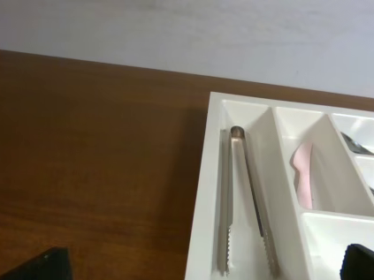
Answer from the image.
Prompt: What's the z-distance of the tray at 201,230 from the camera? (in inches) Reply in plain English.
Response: Roughly 9in from the viewpoint.

